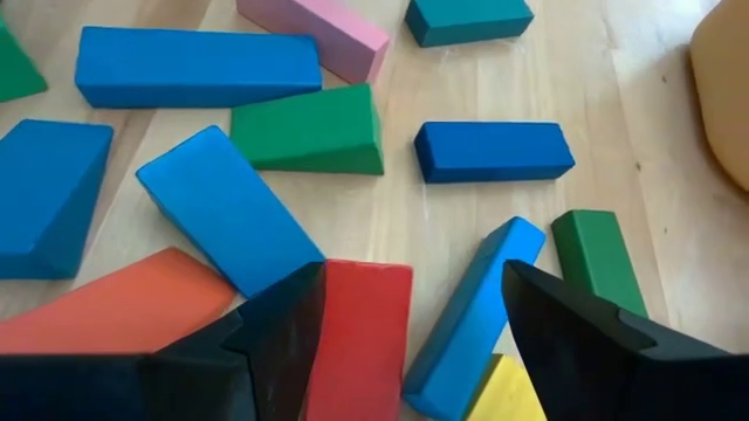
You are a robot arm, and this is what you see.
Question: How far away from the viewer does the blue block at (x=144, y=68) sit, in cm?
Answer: 14.3 cm

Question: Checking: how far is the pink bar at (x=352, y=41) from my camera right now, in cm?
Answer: 16.2 cm

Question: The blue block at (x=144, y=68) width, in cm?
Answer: 3.1 cm

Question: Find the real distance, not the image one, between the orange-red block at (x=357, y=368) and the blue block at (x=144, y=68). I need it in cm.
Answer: 13.4 cm

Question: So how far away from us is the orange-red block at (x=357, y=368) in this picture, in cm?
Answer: 11.6 cm

